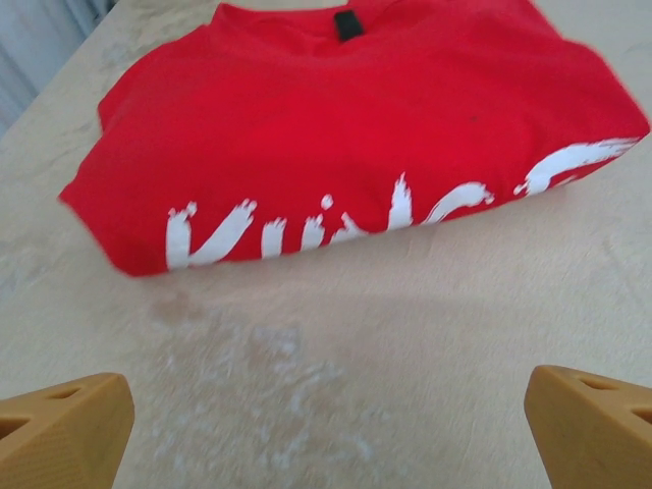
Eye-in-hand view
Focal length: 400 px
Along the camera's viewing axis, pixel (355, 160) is 17.2 cm out.
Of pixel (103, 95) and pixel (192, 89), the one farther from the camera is pixel (103, 95).
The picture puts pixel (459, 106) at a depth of 18.4 cm.
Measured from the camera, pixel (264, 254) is 17.9 cm away.
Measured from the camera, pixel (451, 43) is 20.1 cm away.
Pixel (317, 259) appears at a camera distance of 19.3 cm.
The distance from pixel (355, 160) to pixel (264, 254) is 5.8 cm.
